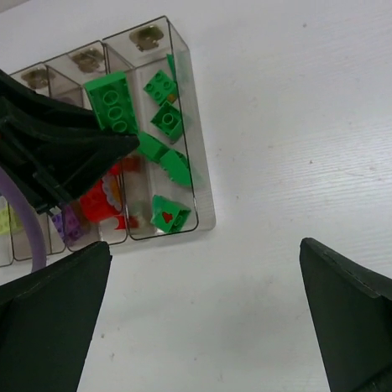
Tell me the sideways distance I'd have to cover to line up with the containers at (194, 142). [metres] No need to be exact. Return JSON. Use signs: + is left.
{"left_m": 0.02}
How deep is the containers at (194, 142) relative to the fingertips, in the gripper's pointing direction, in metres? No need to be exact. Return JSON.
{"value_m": 0.21}
